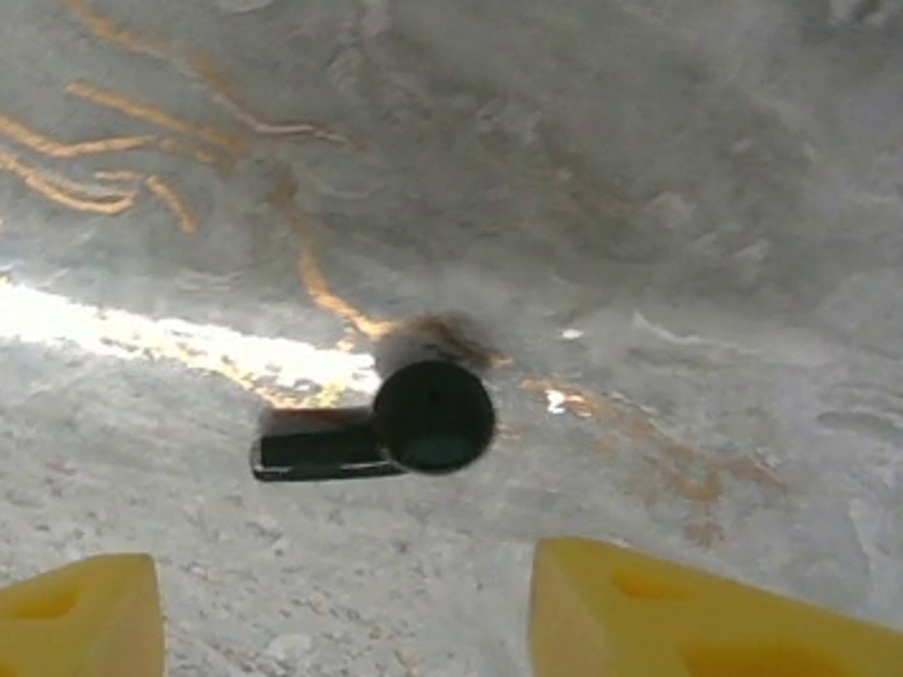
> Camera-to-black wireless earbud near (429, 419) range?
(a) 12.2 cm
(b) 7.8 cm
a
